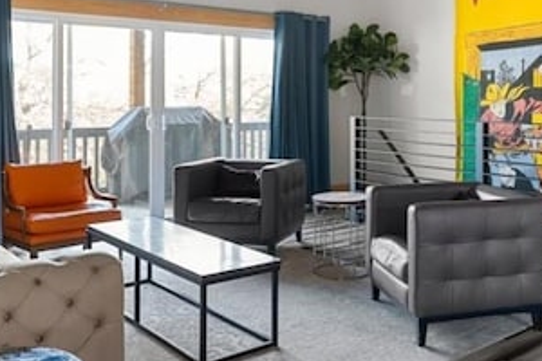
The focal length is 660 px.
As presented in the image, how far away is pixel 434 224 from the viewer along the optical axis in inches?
127

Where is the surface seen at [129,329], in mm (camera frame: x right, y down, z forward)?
(-739, 785, 3724)

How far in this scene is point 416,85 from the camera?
7.13 m

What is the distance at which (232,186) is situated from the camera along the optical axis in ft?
18.3

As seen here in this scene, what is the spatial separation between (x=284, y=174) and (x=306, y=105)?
2.26 metres

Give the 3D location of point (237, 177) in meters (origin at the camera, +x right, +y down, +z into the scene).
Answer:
(-0.26, -0.03, 5.56)

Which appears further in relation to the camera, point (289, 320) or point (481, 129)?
point (481, 129)

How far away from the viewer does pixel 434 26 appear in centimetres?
685

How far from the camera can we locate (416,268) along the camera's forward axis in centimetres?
327

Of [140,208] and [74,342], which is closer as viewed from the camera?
[74,342]

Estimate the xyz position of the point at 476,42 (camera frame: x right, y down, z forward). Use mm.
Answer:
(2040, -1372, 6301)

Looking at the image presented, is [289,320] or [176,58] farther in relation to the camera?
[176,58]

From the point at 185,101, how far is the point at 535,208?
423 cm

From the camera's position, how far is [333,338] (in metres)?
3.46

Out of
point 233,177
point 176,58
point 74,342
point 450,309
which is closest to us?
point 74,342

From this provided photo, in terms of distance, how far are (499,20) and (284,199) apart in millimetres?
2831

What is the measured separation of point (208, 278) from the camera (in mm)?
3081

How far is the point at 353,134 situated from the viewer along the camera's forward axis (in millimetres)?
6661

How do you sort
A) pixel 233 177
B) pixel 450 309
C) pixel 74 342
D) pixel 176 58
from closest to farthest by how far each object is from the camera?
pixel 74 342, pixel 450 309, pixel 233 177, pixel 176 58

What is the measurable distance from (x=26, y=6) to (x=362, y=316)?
12.6 ft

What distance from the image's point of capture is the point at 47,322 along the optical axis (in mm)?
2349

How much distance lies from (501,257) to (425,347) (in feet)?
1.94

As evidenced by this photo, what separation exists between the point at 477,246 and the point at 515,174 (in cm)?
297
